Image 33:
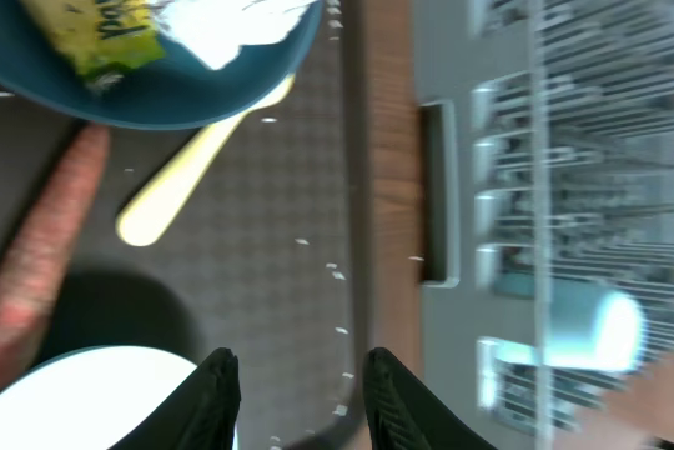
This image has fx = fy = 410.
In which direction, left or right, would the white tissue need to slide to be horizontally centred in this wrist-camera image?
right
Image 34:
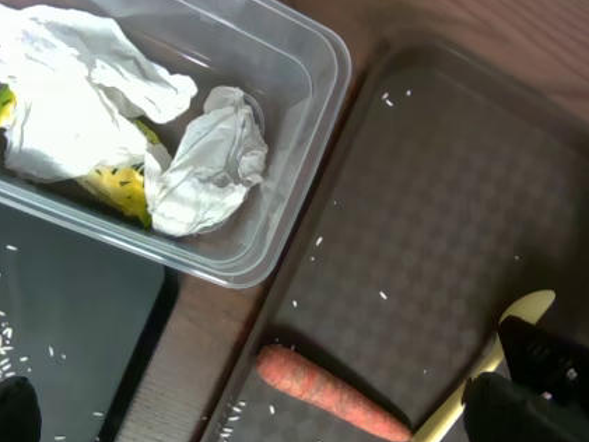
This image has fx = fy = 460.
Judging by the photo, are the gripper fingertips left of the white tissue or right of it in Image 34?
right
